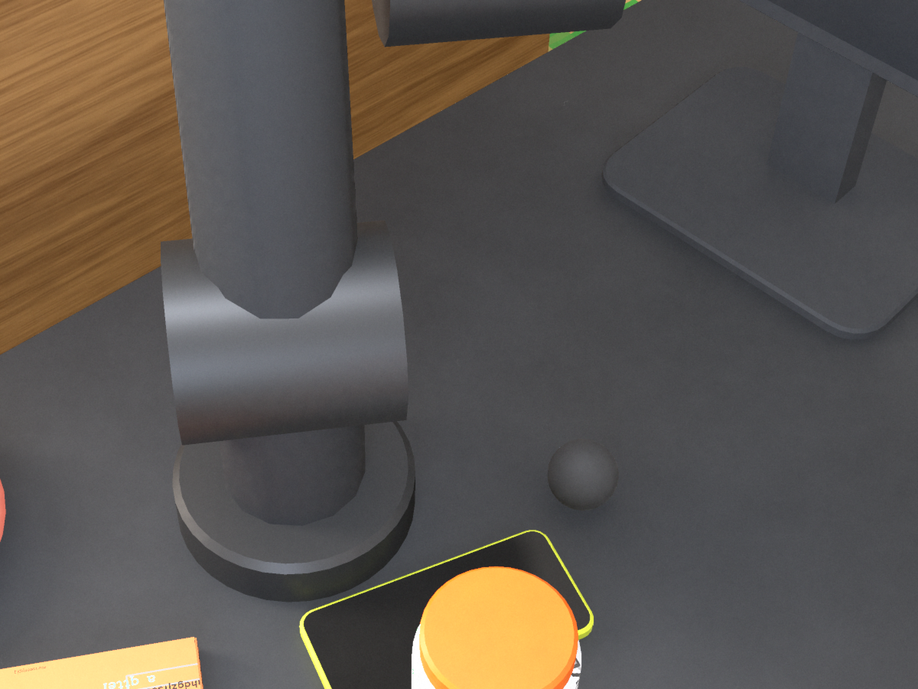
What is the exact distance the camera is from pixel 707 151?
43.21 inches

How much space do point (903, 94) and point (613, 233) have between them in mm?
263

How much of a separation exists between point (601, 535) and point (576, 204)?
264 millimetres

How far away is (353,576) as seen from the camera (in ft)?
2.83

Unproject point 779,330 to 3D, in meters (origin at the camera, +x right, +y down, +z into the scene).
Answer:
(0.200, -0.009, 1.006)

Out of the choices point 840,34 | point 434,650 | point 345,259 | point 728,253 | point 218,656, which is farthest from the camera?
point 728,253

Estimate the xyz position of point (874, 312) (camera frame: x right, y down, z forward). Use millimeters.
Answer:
(258, -20, 1005)

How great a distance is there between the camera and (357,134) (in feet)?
4.96

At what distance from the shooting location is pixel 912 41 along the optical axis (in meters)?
0.94

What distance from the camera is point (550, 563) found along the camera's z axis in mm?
878

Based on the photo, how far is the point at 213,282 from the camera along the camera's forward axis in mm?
751

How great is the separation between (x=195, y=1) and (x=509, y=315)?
38.8cm

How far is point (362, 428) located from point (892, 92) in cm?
52.9

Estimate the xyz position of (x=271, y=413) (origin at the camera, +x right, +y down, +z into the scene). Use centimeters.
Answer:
(-8.9, 3.2, 76.3)

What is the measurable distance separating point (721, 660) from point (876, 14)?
1.265ft

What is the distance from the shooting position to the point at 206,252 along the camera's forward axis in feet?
2.44

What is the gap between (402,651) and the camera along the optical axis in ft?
2.76

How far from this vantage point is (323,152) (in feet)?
2.34

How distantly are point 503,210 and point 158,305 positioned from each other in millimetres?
235

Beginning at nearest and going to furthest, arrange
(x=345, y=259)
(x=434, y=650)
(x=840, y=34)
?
(x=434, y=650) < (x=345, y=259) < (x=840, y=34)

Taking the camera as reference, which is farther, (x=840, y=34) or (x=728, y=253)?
(x=728, y=253)

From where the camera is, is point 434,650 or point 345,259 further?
point 345,259
